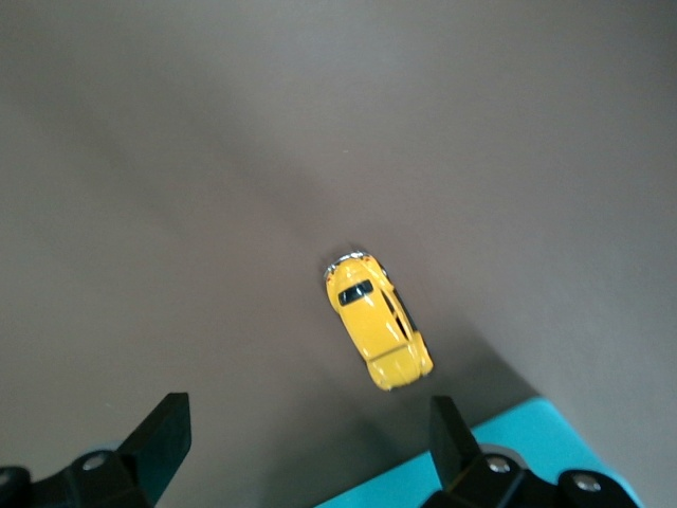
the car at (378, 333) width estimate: 4.5 centimeters
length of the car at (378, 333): 10.8 centimeters
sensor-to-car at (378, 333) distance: 29.1 centimeters
